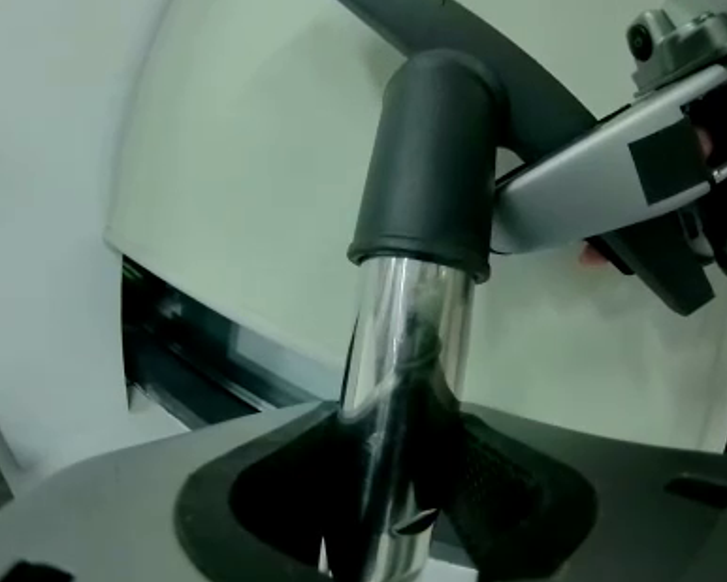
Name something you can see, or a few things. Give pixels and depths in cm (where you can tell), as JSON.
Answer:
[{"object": "nozzle", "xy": [426, 14]}, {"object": "chrome wand", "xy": [405, 388], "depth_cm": 8.1}, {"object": "collar", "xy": [426, 170], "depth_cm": 8.4}]

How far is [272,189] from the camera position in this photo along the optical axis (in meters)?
0.187

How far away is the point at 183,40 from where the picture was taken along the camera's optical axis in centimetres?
18.7

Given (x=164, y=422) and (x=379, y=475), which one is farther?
(x=164, y=422)

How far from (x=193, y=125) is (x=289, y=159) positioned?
0.111 m

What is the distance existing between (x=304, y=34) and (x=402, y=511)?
0.909ft

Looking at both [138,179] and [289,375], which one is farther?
[289,375]

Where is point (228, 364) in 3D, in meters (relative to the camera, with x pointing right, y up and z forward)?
(-0.266, -0.148, 0.535)

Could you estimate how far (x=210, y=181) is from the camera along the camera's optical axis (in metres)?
0.205

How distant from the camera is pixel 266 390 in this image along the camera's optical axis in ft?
1.677

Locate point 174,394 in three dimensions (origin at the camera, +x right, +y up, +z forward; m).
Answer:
(-0.325, -0.183, 0.434)

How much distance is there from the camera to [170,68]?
0.197m

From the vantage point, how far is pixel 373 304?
0.288 feet

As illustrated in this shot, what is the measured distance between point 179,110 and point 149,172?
6.6 centimetres

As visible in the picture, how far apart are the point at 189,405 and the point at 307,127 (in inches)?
18.58

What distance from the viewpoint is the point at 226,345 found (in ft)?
1.870

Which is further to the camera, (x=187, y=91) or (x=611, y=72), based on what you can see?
(x=187, y=91)

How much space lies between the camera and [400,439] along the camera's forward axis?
0.081 m
